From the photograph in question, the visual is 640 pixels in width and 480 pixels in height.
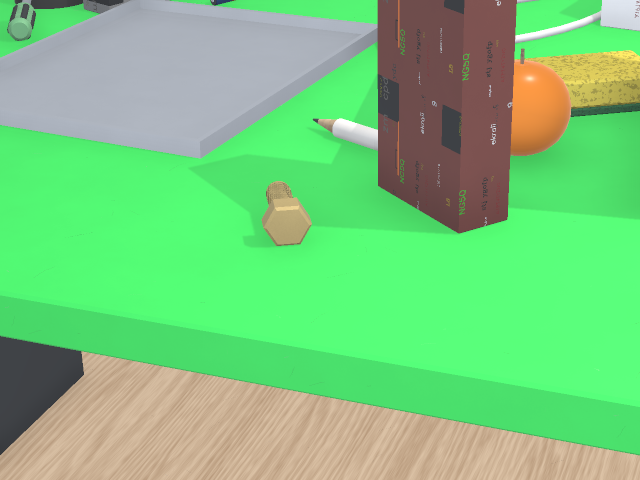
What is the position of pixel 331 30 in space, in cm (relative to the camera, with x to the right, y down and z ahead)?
(1.0, -18.6, 117.6)

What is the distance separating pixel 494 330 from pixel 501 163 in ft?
0.460

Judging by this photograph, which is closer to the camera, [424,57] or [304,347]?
[304,347]

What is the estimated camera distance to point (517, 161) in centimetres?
89.4

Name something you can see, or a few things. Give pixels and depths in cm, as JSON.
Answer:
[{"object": "screwdriver", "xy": [22, 21], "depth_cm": 116.8}]

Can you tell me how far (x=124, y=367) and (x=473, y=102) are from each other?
50.37 inches

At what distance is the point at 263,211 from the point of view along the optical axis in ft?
2.715

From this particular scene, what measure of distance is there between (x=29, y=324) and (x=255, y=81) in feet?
1.233

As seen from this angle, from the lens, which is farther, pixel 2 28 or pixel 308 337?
pixel 2 28

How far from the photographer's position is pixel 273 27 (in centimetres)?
119.0

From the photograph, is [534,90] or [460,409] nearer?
[460,409]

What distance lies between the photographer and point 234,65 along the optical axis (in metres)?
1.090

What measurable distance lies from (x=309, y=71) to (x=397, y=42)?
0.250 metres

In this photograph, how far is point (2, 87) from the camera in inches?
41.40

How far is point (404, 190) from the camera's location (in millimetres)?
832

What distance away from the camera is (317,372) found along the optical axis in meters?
0.678

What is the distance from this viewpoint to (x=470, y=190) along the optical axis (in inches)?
30.81

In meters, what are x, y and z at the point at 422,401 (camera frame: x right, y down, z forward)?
(0.051, 0.081, 0.662)
